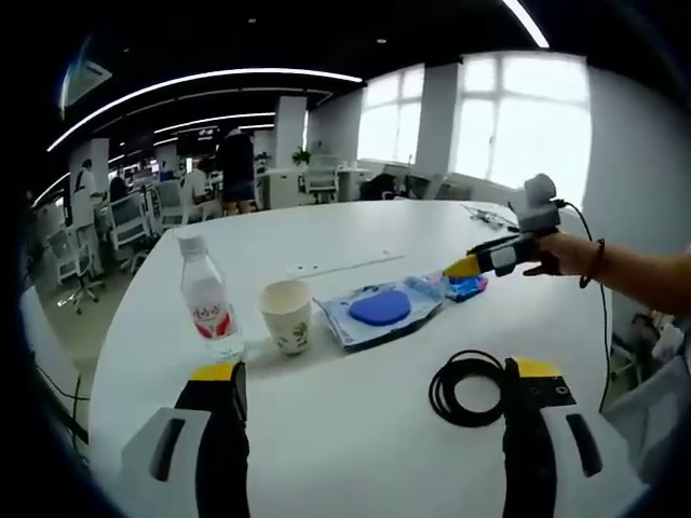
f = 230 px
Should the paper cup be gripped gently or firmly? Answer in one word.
Gently

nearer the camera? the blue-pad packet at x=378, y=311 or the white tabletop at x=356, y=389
the white tabletop

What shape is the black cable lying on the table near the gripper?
It is coiled into a round ring.

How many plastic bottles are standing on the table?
Just one

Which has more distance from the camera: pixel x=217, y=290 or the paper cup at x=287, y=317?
the paper cup at x=287, y=317

